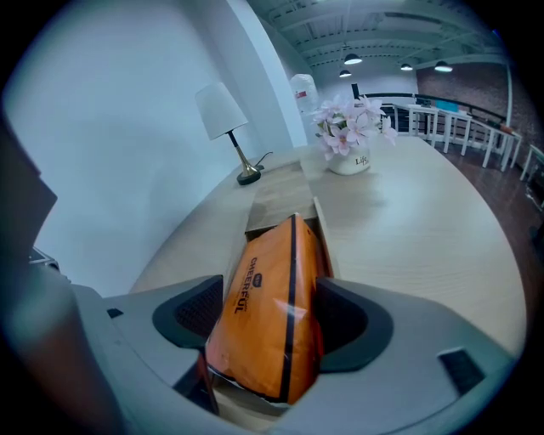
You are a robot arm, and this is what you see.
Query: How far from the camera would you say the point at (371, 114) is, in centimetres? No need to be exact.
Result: 19 cm.
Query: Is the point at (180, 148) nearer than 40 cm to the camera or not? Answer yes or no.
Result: No.
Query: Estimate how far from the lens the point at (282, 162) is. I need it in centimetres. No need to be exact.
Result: 55 cm.
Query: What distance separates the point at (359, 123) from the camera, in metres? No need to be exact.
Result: 0.19 m.
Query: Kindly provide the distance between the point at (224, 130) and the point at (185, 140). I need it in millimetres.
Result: 282 mm.
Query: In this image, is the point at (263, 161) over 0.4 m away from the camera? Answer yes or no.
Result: Yes.
